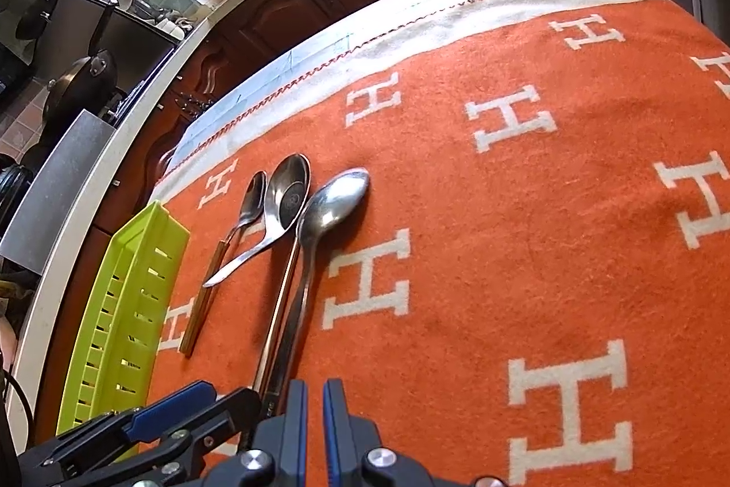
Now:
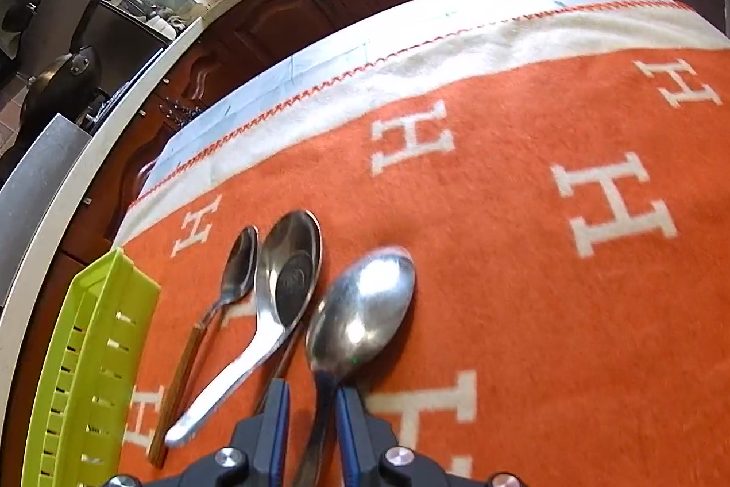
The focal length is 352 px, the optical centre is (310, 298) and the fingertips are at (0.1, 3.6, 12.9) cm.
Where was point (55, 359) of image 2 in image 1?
[99, 295]
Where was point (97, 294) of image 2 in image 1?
[136, 244]
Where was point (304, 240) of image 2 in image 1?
[299, 170]
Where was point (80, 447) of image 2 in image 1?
[121, 355]
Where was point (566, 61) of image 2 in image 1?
[492, 31]
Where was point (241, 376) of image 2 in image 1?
[254, 256]
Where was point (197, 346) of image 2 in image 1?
[222, 257]
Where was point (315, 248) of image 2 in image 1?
[306, 177]
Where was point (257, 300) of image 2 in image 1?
[266, 215]
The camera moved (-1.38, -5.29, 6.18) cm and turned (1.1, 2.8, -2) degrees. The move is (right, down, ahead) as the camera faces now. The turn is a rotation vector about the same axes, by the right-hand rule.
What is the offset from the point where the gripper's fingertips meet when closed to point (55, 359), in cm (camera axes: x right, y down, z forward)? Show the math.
Same point in image 1: (99, 295)
Lens distortion: too large to triangulate
Depth by eye ≈ 25.8 cm
Right of the camera ≈ -23.5 cm
Down from the camera ≈ 5.6 cm
From the fingertips = (right, down, depth) - fingertips = (-23.5, 5.6, 25.8) - (0.1, 3.6, 12.9) = (-23.6, 2.0, 12.9) cm
Is that point where the fingertips would close? no
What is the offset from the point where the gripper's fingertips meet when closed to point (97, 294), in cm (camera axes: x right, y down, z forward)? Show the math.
Same point in image 1: (136, 244)
Lens distortion: too large to triangulate
Depth by eye ≈ 29.3 cm
Right of the camera ≈ -20.4 cm
Down from the camera ≈ -0.4 cm
From the fingertips = (right, down, depth) - fingertips = (-20.4, -0.4, 29.3) - (0.1, 3.6, 12.9) = (-20.5, -4.0, 16.4) cm
Is that point where the fingertips would close? no
